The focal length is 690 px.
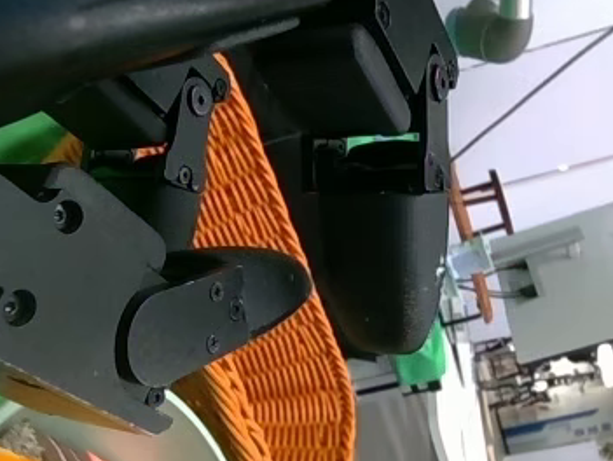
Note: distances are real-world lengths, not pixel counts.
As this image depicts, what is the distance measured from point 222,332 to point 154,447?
0.162m

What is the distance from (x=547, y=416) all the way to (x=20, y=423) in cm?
501.6

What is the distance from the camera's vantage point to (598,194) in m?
2.004

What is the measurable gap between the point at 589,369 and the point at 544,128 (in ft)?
10.515

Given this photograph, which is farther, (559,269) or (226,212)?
(559,269)

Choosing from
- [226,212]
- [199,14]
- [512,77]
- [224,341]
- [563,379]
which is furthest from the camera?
[563,379]

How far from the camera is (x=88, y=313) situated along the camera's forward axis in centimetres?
9.0

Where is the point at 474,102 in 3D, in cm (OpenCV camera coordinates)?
(47.4, -36.2, 188.4)

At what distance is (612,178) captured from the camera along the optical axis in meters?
1.974

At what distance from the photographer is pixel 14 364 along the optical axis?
80mm

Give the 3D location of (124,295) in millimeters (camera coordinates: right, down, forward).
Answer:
(-24, 9, 95)

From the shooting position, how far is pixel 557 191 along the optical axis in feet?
6.595

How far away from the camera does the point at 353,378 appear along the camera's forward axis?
1044 mm

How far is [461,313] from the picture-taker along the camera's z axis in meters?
1.147

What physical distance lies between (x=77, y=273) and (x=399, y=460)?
4.098 ft

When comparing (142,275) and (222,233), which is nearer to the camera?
(142,275)

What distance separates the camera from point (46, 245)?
83 mm
